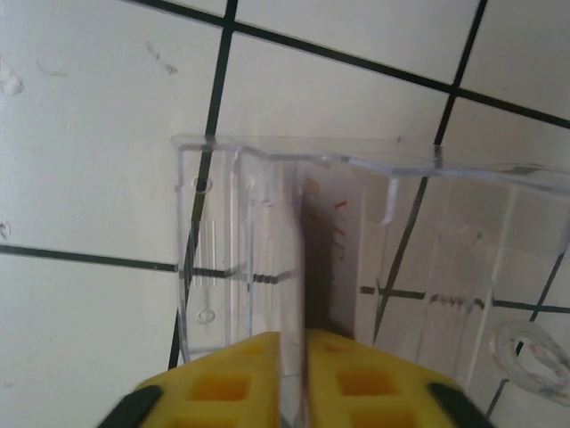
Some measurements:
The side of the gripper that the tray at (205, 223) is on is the left.
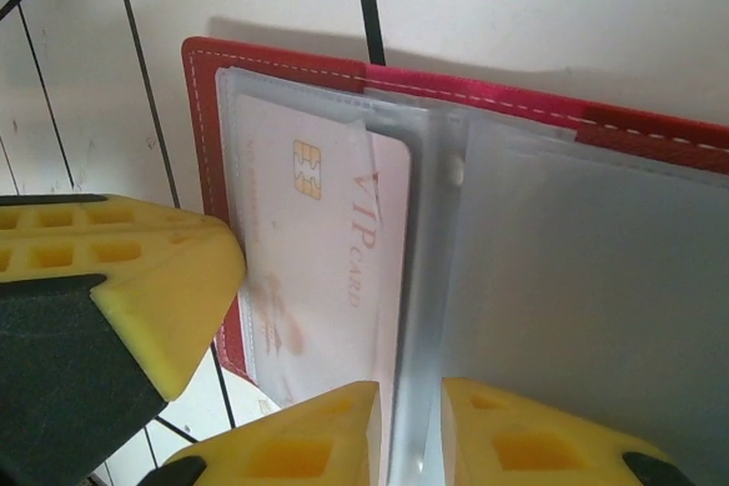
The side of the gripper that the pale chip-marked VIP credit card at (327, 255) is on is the left.
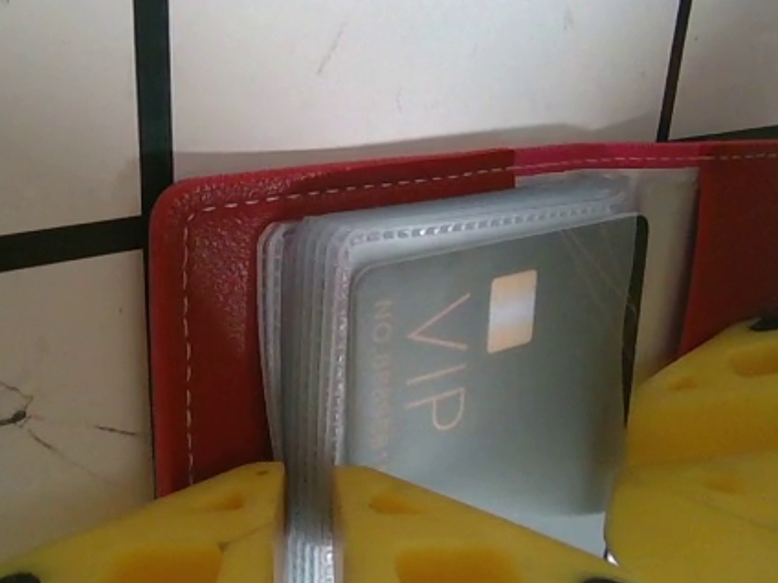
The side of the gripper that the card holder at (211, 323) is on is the left.
